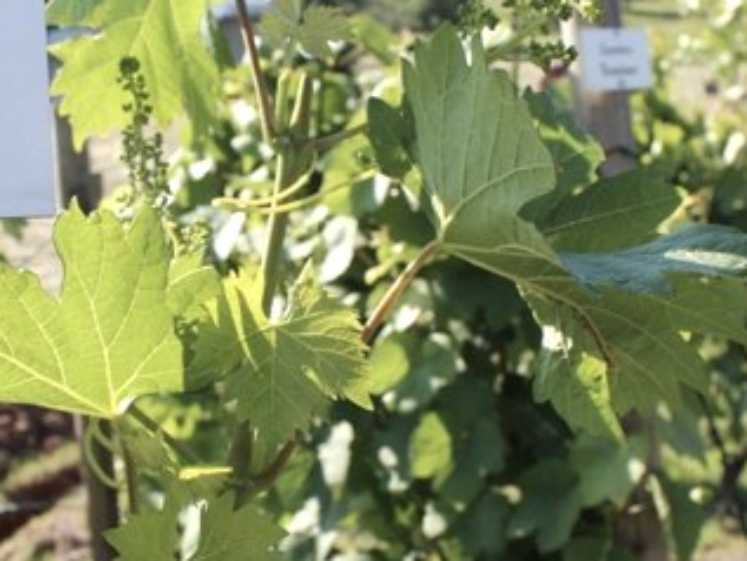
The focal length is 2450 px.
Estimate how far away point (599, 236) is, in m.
0.974
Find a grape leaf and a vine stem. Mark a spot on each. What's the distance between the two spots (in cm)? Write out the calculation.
Grape leaf: at (578, 286), depth ≈ 93.1 cm
Vine stem: at (281, 213), depth ≈ 97.4 cm
Difference across the image ≈ 11.6 cm
Depth difference = 97.4 - 93.1 = 4.3 cm
Distance = sqrt(difference across the image^2 + depth difference^2) = sqrt(11.6^2 + 4.3^2) = 12.4 cm
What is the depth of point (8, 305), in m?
0.922
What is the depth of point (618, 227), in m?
0.972
